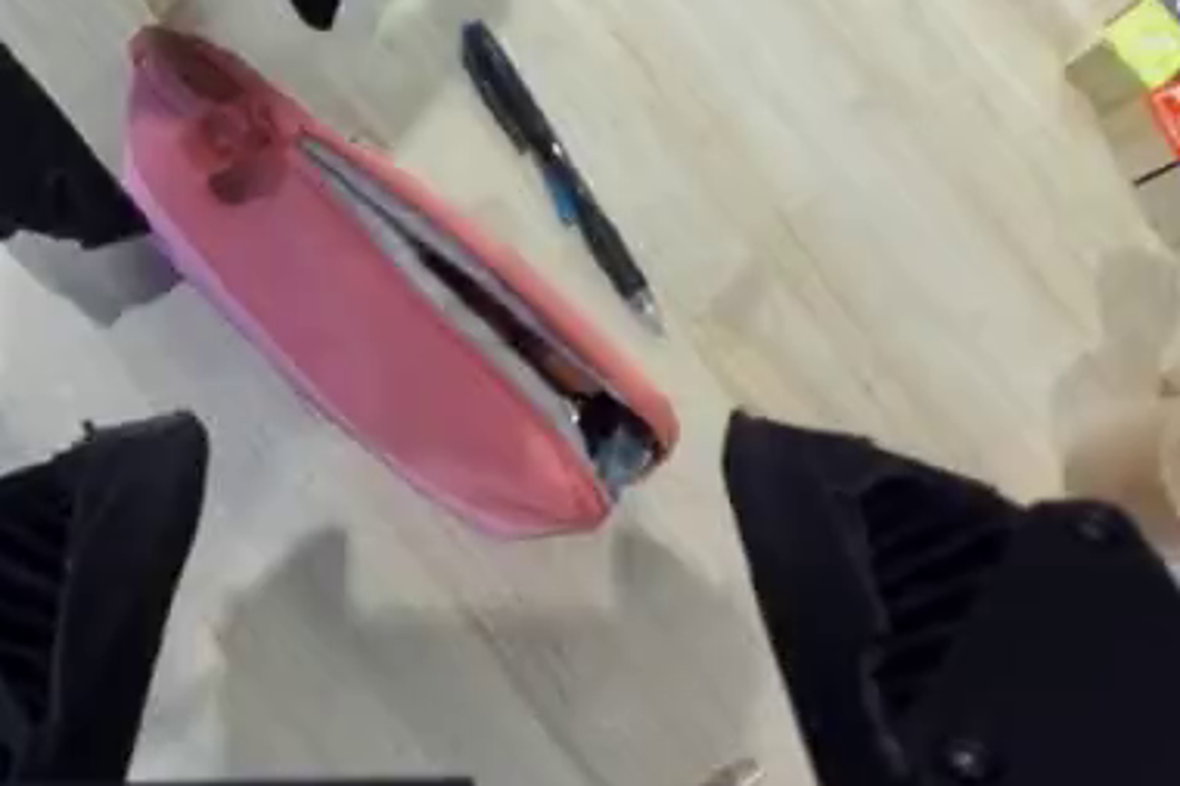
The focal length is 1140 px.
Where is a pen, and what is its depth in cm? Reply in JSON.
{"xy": [495, 79], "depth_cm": 45.6}
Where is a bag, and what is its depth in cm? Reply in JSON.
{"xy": [433, 346], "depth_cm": 37.1}
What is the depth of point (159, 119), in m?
0.384
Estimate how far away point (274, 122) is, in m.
0.362
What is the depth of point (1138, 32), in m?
0.459
